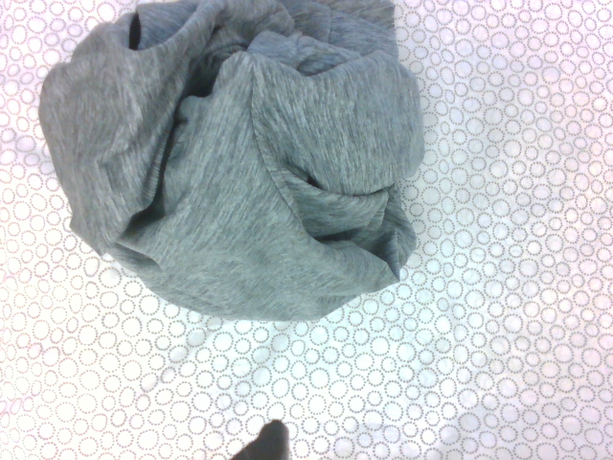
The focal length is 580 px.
The camera's distance to point (405, 55) comes out to 0.407 meters.
